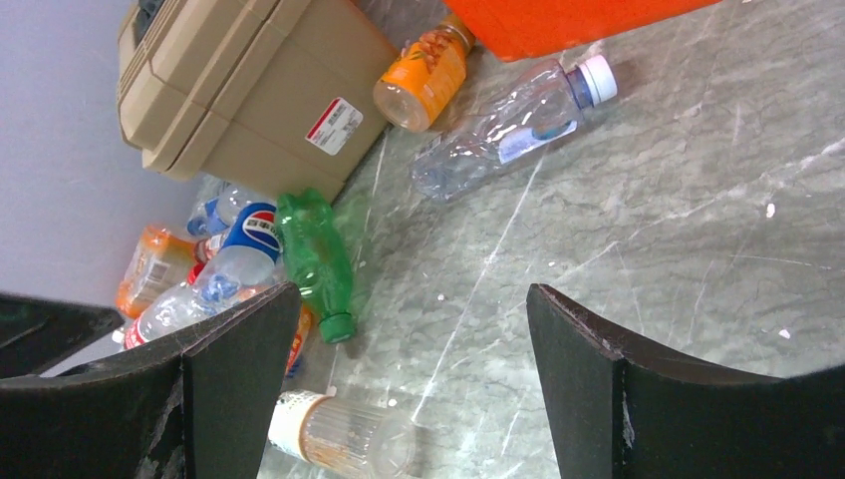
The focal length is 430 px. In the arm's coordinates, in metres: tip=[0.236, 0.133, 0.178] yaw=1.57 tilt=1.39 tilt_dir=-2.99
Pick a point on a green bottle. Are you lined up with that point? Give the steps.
Green bottle: at (318, 266)
Where the gripper would land, going straight down: (594, 363)
Offset right in the image ≈ -0.222 m
Offset up in the image ≈ 0.105 m
Image right, in the arm's axes = (cos(yaw), sin(yaw)) = (cos(1.57), sin(1.57)) = (0.001, 1.000)
Image up, in the arm's axes = (-sin(yaw), cos(yaw)) = (-1.000, 0.001)
Move = offset right × image right + offset up × image up = -0.222 × (0.001, 1.000) + 0.105 × (-1.000, 0.001) = (-0.105, -0.222) m
New position = tip + move = (0.236, 0.133) + (-0.105, -0.222) = (0.131, -0.089) m
Distance to move = √((-0.105)² + (-0.222)²) = 0.246 m
Lined up (within 0.02 m)? 0.246 ≥ 0.02, so no
